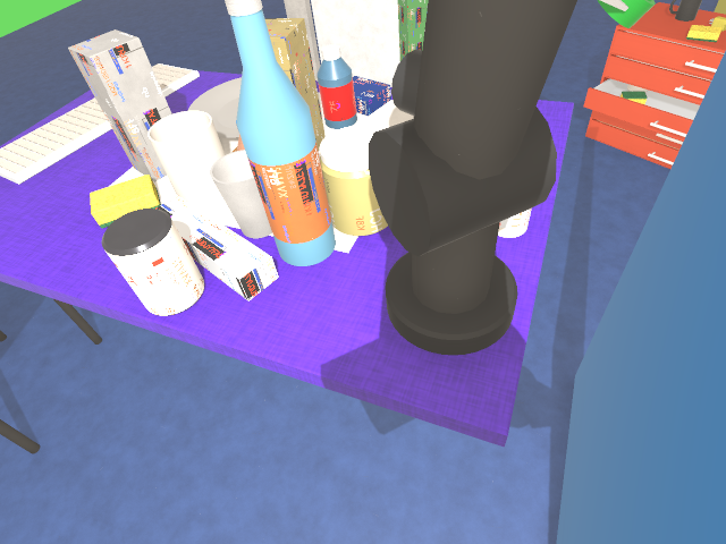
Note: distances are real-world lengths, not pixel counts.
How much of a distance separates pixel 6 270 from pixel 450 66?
666 millimetres

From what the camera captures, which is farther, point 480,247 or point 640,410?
point 640,410

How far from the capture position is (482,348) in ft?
1.525

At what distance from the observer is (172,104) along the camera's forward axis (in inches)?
36.82

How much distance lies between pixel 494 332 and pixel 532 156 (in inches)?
7.18

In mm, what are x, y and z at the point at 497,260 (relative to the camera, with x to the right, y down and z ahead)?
(149, -13, 506)

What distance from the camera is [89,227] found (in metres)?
0.681

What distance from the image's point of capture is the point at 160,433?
4.394 ft

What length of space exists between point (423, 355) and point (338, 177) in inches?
8.91

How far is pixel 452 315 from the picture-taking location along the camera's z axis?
461 mm

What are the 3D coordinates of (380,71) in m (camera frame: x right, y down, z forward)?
(0.091, -1.038, 2.370)

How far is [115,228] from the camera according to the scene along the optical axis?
0.491 metres

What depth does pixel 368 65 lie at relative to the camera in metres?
2.369

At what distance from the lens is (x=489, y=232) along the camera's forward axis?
0.395 m

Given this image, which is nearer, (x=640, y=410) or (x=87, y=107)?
(x=640, y=410)

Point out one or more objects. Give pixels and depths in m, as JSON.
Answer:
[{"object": "bottle", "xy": [280, 144], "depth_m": 0.452}, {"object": "sponge", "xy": [123, 200], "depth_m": 0.665}, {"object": "box", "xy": [370, 94], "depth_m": 0.813}, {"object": "jar", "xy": [351, 181], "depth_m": 0.535}]

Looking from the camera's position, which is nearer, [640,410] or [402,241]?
[402,241]

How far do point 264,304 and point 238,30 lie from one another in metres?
0.288
